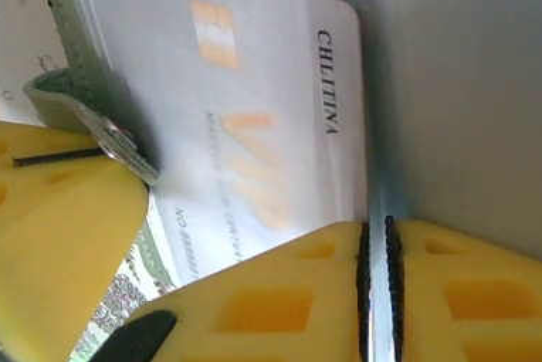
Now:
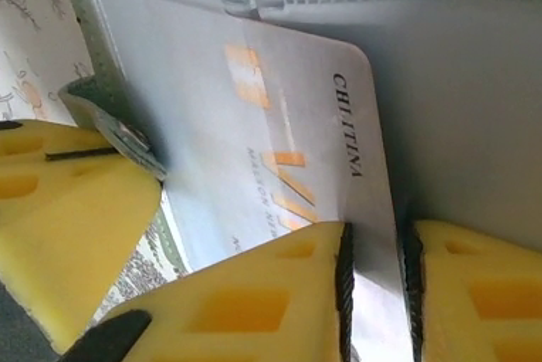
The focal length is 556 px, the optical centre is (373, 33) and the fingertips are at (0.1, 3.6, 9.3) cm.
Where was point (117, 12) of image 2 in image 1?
out of view
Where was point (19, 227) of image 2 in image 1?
out of view
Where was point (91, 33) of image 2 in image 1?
[65, 18]
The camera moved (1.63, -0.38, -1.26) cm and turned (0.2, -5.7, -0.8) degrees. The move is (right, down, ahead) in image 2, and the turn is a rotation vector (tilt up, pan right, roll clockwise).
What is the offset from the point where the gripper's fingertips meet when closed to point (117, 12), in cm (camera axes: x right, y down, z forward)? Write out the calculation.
Match in image 1: out of view, so can't triangulate
Depth ≈ 11.8 cm
Right of the camera = (x - centre x) · depth / focal length = (117 - 373) · 11.8 / 556 = -5.4 cm
Down from the camera = (y - centre y) · depth / focal length = (12 - 33) · 11.8 / 556 = -0.4 cm
From the fingertips = (right, down, depth) - fingertips = (-5.4, -0.4, 11.8) - (0.1, 3.6, 9.3) = (-5.5, -4.0, 2.5) cm
Between the fingers? no
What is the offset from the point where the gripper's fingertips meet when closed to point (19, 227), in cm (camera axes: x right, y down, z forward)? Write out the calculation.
Match in image 1: out of view, so can't triangulate
Depth ≈ 10.9 cm
Right of the camera = (x - centre x) · depth / focal length = (19 - 373) · 10.9 / 556 = -6.9 cm
Down from the camera = (y - centre y) · depth / focal length = (227 - 33) · 10.9 / 556 = 3.8 cm
From the fingertips = (right, down, depth) - fingertips = (-6.9, 3.8, 10.9) - (0.1, 3.6, 9.3) = (-7.0, 0.2, 1.6) cm
Between the fingers? no
